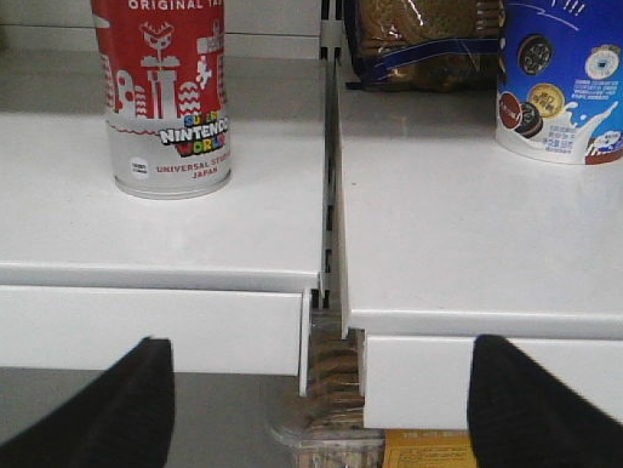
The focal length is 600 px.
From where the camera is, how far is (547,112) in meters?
0.29

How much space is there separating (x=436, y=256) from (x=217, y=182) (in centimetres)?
10.4

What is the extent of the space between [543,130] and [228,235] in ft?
0.55

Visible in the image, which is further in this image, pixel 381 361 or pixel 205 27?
pixel 205 27

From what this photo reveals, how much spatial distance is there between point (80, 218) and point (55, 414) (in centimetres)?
16.4

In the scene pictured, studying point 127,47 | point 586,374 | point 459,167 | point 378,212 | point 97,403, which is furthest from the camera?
point 459,167

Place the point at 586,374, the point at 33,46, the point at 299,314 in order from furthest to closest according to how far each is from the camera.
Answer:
the point at 33,46, the point at 299,314, the point at 586,374

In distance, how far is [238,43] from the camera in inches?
19.96

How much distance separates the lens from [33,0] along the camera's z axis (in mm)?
496

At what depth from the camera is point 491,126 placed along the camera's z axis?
0.35 m

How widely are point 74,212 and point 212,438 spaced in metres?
0.34

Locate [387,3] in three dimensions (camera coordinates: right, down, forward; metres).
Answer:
(0.049, -0.150, 0.387)

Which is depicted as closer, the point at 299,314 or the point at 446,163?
the point at 299,314

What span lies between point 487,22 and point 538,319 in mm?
265

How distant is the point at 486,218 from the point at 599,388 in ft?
0.28

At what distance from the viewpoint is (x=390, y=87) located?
40.9cm

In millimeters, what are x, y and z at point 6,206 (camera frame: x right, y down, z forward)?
(-124, -11, 247)

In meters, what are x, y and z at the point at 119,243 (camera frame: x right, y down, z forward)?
(-0.070, 0.003, 0.221)

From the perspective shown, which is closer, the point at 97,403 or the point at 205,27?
the point at 97,403

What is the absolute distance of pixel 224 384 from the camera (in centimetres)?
59.0

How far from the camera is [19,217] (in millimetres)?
239

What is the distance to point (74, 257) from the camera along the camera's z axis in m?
0.21

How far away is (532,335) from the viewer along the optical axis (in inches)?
7.15
